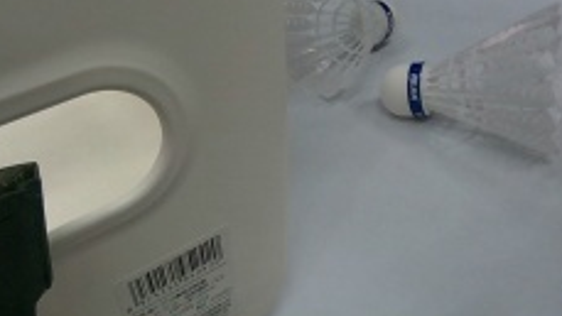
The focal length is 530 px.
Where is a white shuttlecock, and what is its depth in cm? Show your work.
Pixel: (487, 86)
Endpoints: (386, 80), (553, 80)
Size in the image = 553 − 386 = 167 px
Real size ≈ 7.1 cm
Depth = focal length × real size ÷ size in the image = 530 × 7.1 ÷ 167 = 22.5 cm
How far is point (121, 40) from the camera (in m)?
0.097
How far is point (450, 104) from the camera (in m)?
0.243
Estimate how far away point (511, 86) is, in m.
0.227
